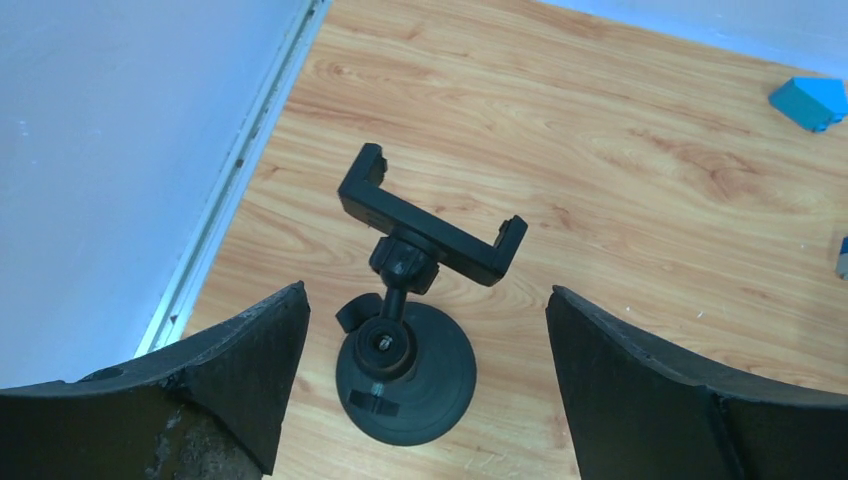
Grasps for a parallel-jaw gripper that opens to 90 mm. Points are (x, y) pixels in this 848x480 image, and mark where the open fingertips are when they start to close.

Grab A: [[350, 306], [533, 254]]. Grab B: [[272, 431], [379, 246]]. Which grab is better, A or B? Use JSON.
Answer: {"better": "A", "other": "finger_hits_object"}

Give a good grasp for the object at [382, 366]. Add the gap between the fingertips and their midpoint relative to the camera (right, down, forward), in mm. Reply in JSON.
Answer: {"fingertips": [[349, 292], [543, 257]], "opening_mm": 84, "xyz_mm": [7, 13, 184]}

